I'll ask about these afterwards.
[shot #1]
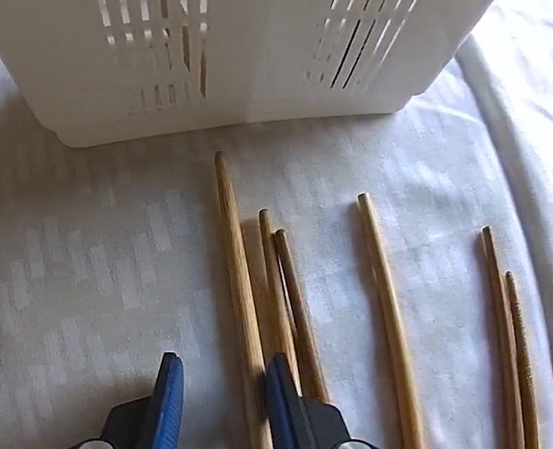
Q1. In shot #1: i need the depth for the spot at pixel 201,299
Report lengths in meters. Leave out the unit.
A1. 0.134

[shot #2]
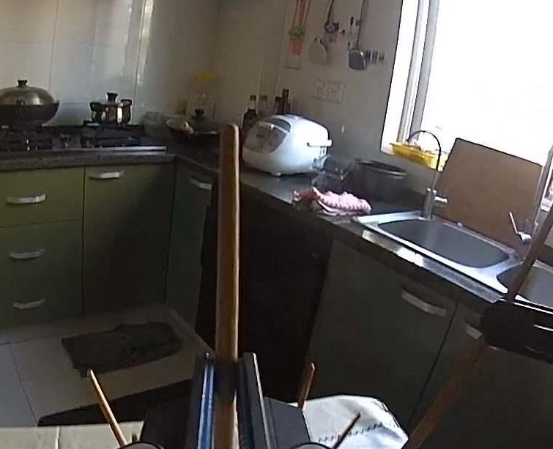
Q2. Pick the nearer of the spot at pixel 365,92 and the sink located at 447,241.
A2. sink located at 447,241

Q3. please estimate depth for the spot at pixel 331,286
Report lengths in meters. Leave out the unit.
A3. 1.234

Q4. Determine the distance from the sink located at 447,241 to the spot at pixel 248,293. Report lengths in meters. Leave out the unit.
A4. 0.682

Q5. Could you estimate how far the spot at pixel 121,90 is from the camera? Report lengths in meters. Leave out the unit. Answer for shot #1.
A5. 0.117

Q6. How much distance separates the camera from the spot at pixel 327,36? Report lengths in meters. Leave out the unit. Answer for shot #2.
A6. 1.869

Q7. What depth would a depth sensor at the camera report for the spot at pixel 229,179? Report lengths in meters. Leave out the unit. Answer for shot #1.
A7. 0.146

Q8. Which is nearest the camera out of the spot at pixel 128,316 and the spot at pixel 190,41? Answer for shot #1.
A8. spot at pixel 190,41

